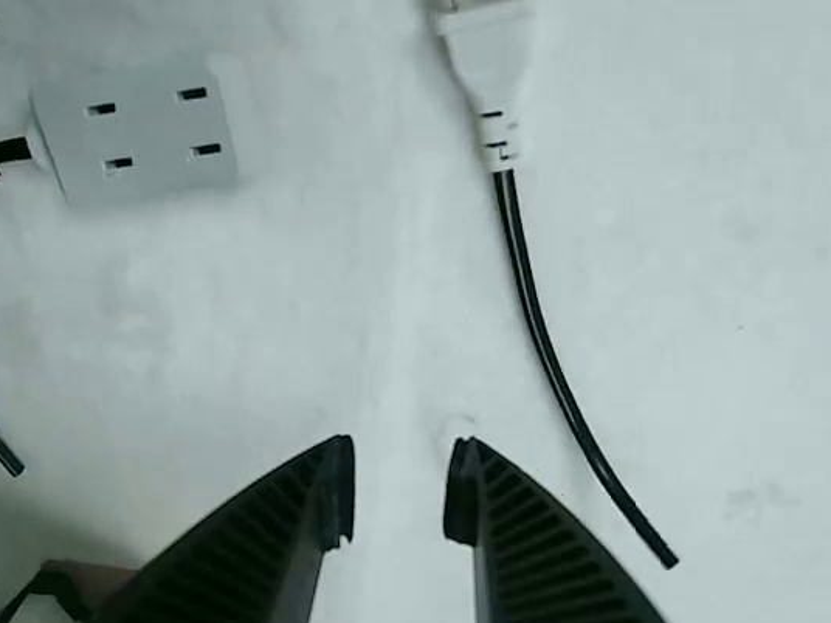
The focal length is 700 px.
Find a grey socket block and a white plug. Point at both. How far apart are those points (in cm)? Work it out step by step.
Grey socket block: at (140, 132), depth ≈ 15.9 cm
White plug: at (489, 70), depth ≈ 16.8 cm
Difference across the image ≈ 8.2 cm
Depth difference = 16.8 − 15.9 = 0.9 cm
Distance = √(difference across the image² + depth difference²) = √(8.2² + 0.9²) = 8.2 cm
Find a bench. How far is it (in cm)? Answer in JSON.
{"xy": [760, 233], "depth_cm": 18.3}
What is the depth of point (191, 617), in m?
0.088
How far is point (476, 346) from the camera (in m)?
0.202
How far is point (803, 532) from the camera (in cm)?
22.7
